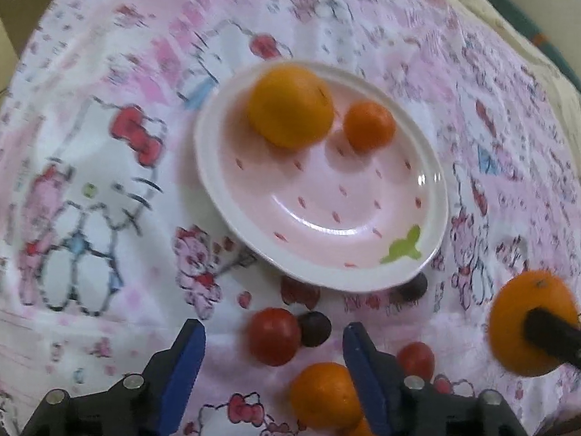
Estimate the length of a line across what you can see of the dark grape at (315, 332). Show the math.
Real size ≈ 2.2 cm
Edges: (312, 311), (318, 346)
Size in the image = √((318 - 312)² + (346 - 311)²) = 36 px
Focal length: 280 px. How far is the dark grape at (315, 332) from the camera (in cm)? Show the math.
Distance from the camera = focal length × real size / size in the image = 280 × 2.2 / 36 = 17.1 cm
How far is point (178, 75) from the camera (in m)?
0.17
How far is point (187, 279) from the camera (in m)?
0.15
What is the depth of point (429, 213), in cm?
20.0
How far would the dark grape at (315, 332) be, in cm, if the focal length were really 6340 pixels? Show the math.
Distance from the camera = focal length × real size / size in the image = 6340 × 2.2 / 36 = 387.4 cm
